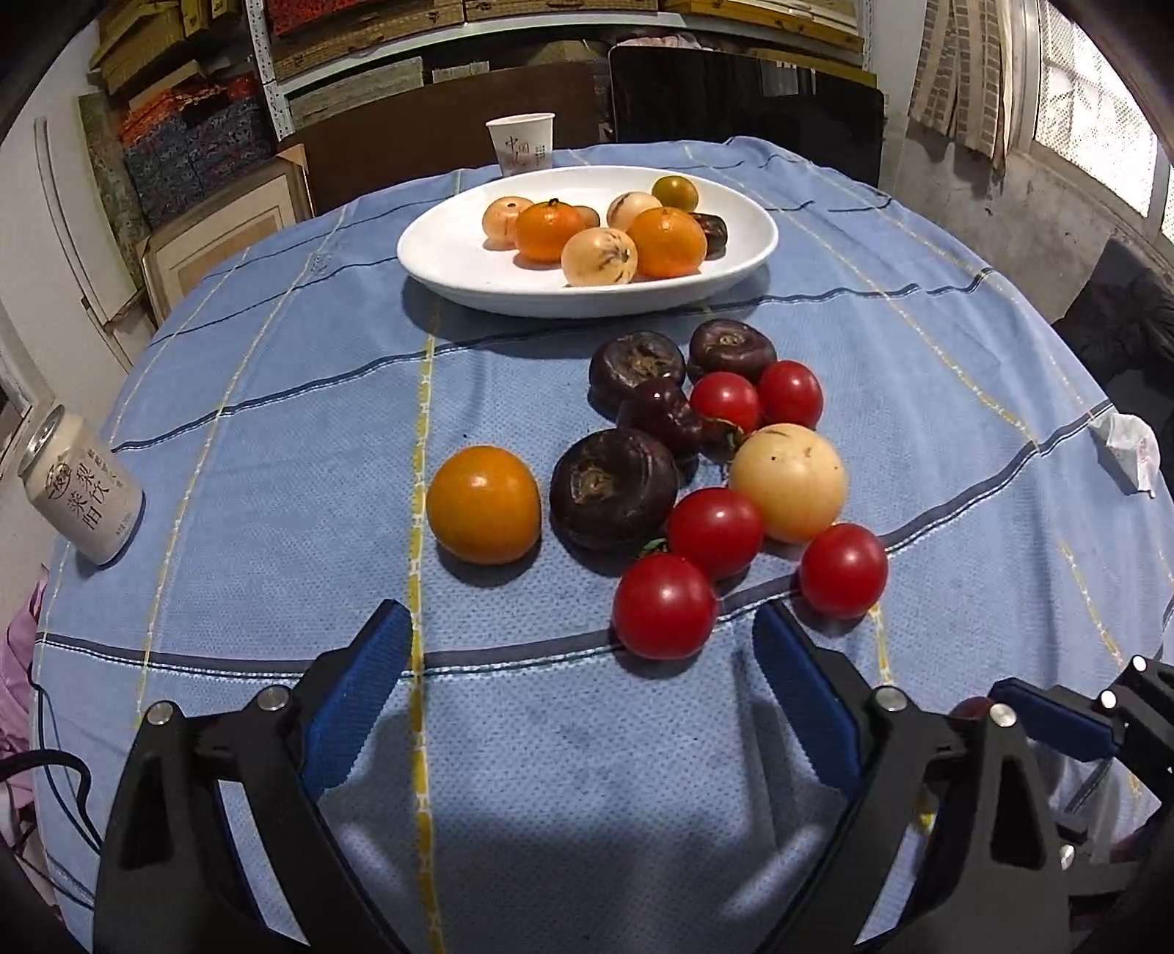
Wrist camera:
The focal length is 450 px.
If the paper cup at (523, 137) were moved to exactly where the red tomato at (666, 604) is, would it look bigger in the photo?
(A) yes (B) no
A
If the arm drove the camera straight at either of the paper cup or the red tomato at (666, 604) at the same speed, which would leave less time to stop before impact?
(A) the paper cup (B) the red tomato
B
